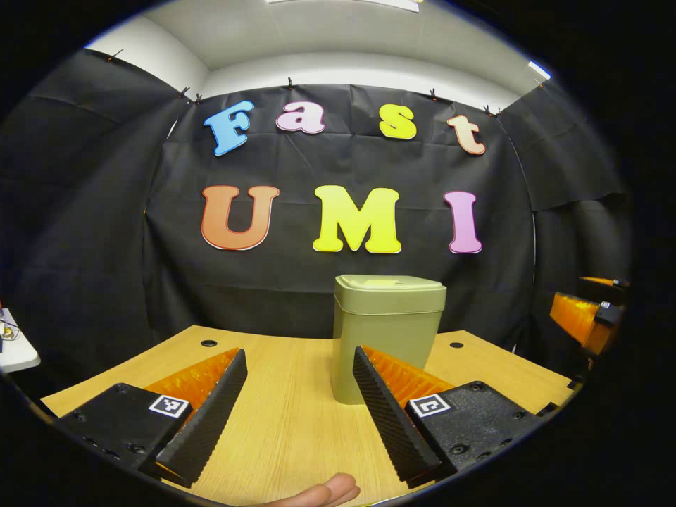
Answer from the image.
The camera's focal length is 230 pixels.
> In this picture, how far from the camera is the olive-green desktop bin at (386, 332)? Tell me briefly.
Estimated at 0.332 m.
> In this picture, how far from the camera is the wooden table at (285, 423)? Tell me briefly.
Estimated at 0.269 m.
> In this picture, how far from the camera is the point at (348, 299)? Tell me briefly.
Estimated at 0.341 m.
